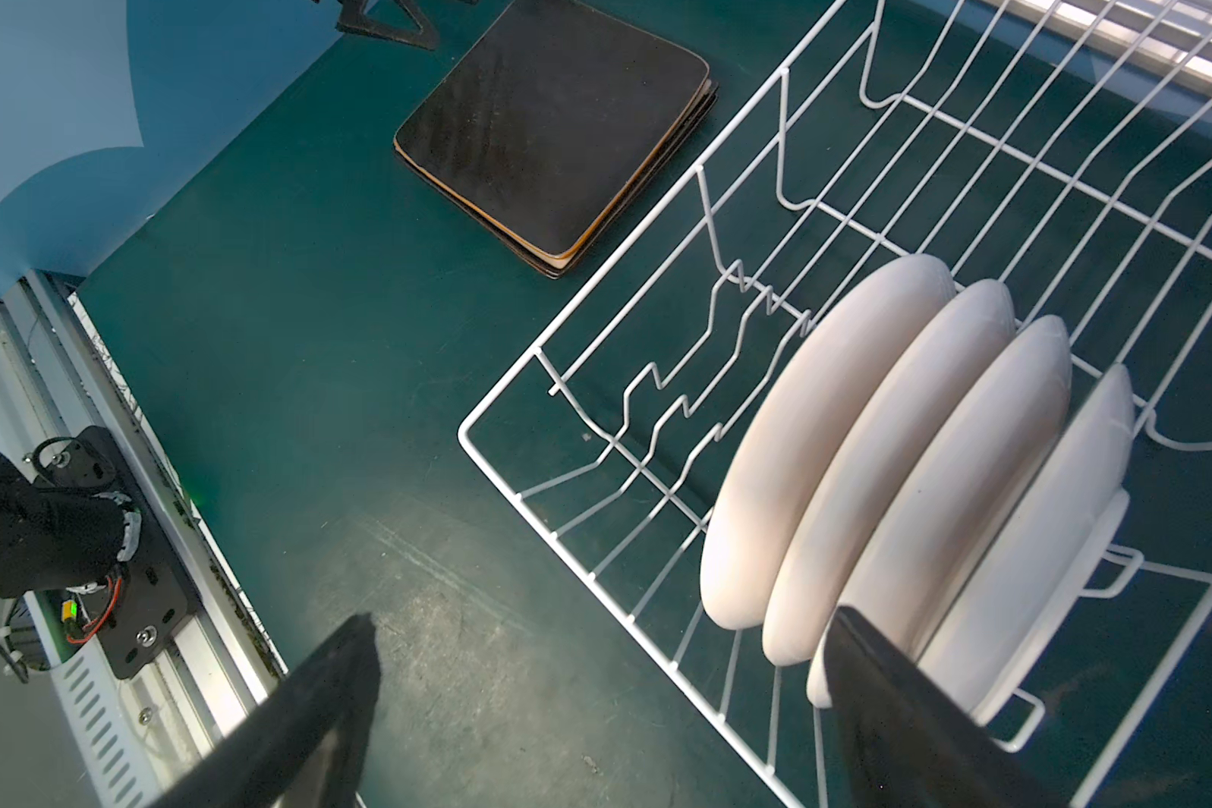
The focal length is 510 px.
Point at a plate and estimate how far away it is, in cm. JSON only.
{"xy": [826, 385], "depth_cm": 18.8}
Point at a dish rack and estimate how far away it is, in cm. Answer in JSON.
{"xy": [1003, 132], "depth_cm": 38.2}
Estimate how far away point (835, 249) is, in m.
0.385
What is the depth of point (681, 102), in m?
0.409
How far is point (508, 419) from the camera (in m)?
0.396
